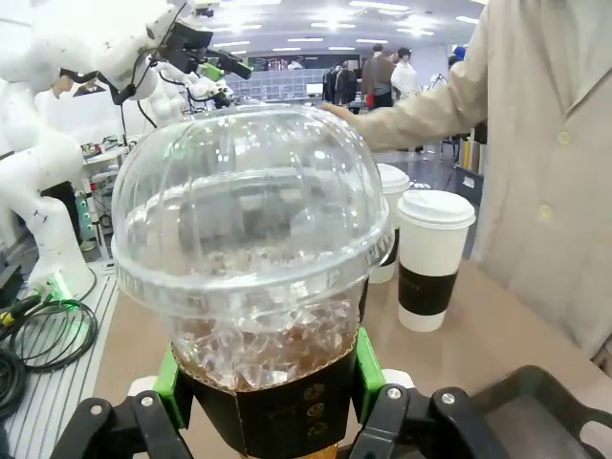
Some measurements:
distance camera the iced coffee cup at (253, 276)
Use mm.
Around 78mm.
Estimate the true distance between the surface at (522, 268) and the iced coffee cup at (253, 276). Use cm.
Around 56.4cm.
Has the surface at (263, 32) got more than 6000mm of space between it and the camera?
No.
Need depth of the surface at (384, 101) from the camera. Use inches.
Around 209.9in.
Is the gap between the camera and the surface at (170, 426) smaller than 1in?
No.
